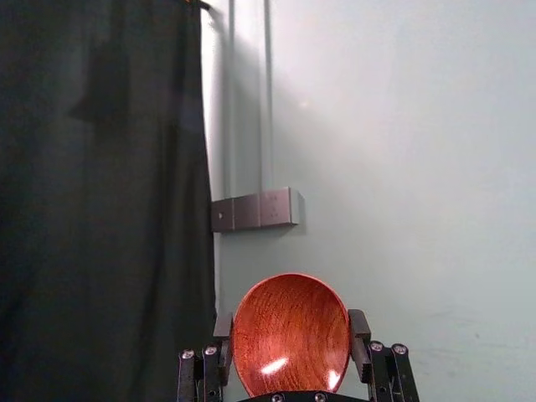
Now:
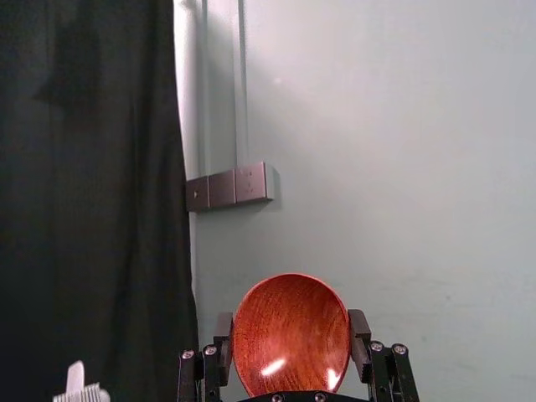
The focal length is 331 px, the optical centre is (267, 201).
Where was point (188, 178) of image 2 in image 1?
[214, 200]
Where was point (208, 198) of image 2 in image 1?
[233, 220]
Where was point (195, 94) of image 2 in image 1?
[221, 115]
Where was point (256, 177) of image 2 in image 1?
[281, 201]
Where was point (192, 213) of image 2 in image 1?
[216, 234]
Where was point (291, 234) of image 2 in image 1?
[315, 259]
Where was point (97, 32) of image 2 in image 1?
[129, 58]
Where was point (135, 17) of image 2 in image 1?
[165, 42]
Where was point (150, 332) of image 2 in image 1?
[175, 350]
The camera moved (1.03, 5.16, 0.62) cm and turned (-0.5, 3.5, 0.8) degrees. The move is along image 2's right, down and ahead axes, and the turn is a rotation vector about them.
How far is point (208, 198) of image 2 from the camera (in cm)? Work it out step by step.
In image 1: (233, 220)
Lens distortion: small
With the camera's turn undone = (233, 220) rotated by (0.5, -3.5, -0.8) degrees = (213, 218)
Shift in y = 218 - 198 = 20 px
Pixels from centre = 218 - 201 = 17 px
Depth = (focal length · move down - pixels from centre · move ahead) / shift = (331 · 5.16 - 17 · 0.62) / 20 = (1707.96 - 10.54) / 20 = 1697.42 / 20 = 84.9 cm
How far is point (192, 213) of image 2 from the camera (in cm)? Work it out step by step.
In image 1: (216, 234)
Lens distortion: small
With the camera's turn undone = (216, 234) rotated by (0.5, -3.5, -0.8) degrees = (196, 232)
Shift in y = 232 - 213 = 19 px
Pixels from centre = 232 - 201 = 31 px
Depth = (focal length · move down - pixels from centre · move ahead) / shift = (331 · 5.16 - 31 · 0.62) / 19 = (1707.96 - 19.22) / 19 = 1688.74 / 19 = 88.9 cm
